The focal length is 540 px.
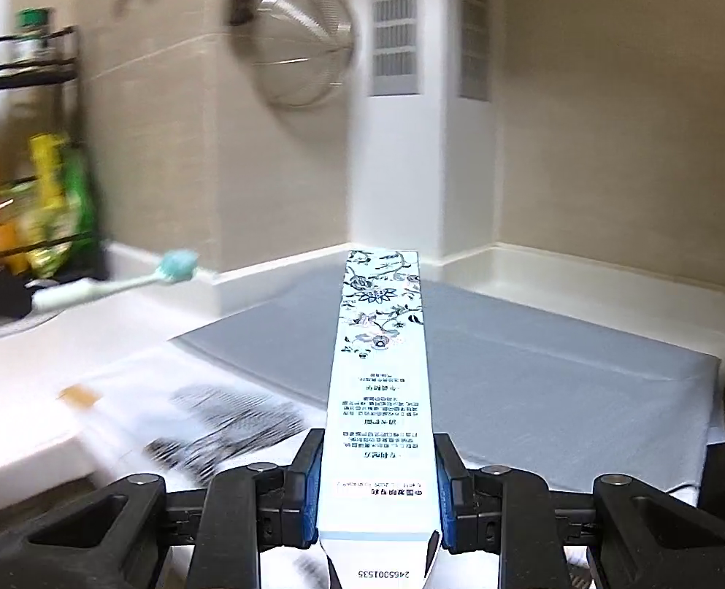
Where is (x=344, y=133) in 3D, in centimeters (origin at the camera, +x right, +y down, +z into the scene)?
(-2.4, -21.5, 70.7)

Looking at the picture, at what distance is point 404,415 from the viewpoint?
128 mm

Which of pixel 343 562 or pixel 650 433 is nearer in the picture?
pixel 343 562

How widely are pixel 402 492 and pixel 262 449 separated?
0.253 m

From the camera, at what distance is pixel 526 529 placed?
0.241ft

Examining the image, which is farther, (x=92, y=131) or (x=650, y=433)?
(x=92, y=131)

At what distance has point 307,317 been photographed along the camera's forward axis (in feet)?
1.942

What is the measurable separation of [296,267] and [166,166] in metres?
0.208

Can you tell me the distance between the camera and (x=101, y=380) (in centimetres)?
43.2

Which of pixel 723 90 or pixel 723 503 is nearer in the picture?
pixel 723 503

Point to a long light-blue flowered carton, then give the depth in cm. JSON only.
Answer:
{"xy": [380, 368], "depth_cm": 14.4}

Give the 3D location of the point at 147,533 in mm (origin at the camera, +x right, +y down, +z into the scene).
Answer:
(-34, 37, 75)

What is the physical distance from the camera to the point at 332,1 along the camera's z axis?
1.897 feet

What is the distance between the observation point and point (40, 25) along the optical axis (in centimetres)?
66.8

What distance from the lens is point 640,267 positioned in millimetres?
631

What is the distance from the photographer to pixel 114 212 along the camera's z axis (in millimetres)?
750

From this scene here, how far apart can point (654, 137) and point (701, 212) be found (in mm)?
109

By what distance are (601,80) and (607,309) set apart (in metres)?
0.297

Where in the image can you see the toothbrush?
[109,290]
